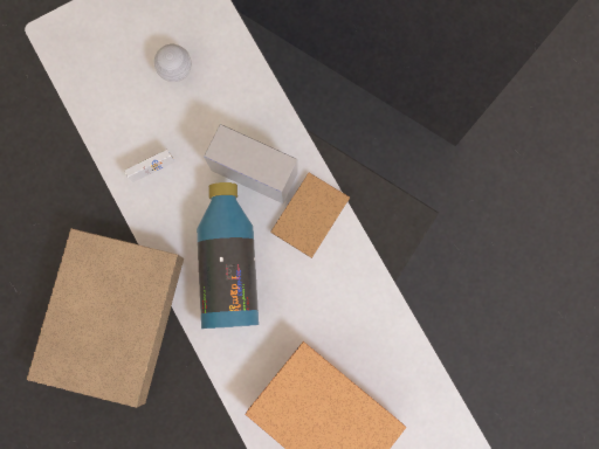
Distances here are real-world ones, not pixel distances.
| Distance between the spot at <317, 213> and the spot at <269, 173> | 3.2 inches |
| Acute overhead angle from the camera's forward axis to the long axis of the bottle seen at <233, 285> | 3° |
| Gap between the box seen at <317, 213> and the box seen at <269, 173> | 0.2 inches |
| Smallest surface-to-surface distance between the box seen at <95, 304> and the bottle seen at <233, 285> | 0.7 inches |
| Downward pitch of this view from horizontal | 82° |
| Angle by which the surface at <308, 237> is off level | 0° |
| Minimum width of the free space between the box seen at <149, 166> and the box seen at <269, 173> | 1.6 inches |
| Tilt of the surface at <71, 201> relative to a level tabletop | 0° |
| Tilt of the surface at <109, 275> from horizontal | 0° |
